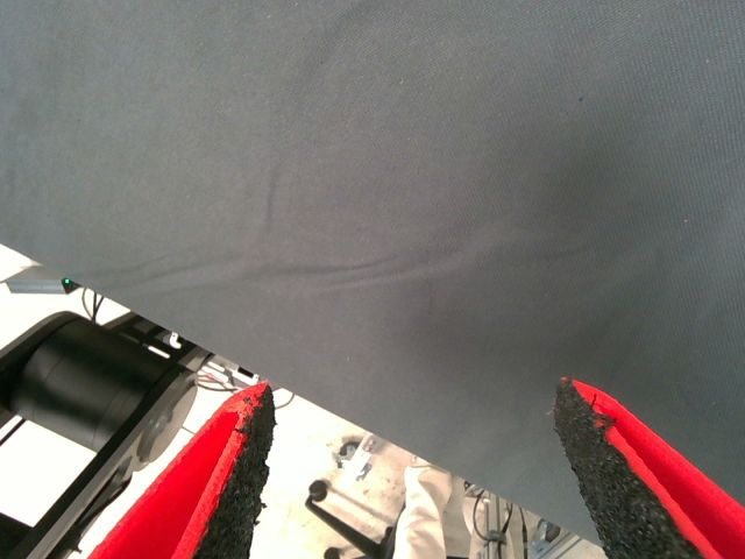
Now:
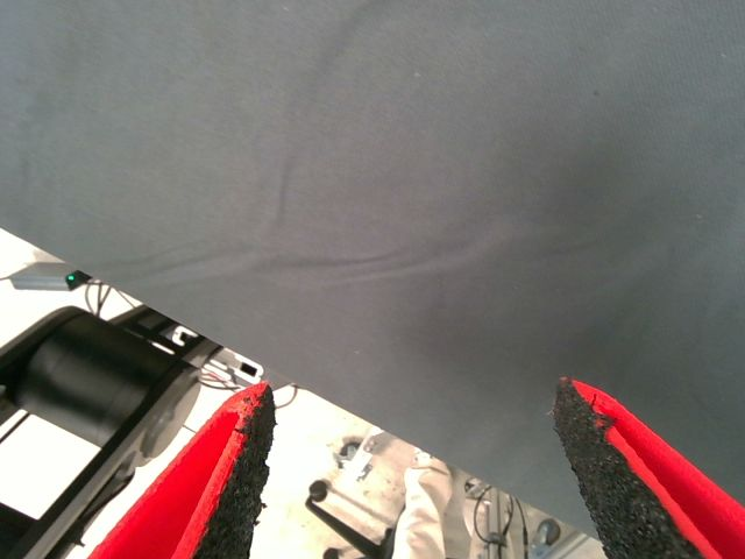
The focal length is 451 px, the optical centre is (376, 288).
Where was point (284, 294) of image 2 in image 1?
[274, 301]
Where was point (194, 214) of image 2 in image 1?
[182, 223]
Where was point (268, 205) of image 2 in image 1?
[256, 213]
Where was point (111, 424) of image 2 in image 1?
[107, 429]
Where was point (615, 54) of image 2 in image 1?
[600, 60]
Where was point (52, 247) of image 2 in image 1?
[42, 256]
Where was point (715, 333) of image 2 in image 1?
[704, 337]
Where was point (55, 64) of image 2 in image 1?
[38, 73]
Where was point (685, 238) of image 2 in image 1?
[673, 242]
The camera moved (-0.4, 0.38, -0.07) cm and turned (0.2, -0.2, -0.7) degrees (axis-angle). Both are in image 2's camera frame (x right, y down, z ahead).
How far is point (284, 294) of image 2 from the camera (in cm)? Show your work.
In image 1: (274, 301)
Lens distortion: small
Corrected for the turn = (274, 301) rotated by (-0.2, 0.2, 0.7) degrees = (275, 301)
Shift in x = 275 - 284 = -9 px, too small to triangulate
Estimated depth ≈ 21.2 cm
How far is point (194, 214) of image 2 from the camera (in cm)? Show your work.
In image 1: (182, 223)
Lens distortion: small
Corrected for the turn = (182, 223) rotated by (-0.2, 0.2, 0.7) degrees = (185, 222)
Shift in x = 185 - 194 = -9 px, too small to triangulate
Estimated depth ≈ 20.2 cm
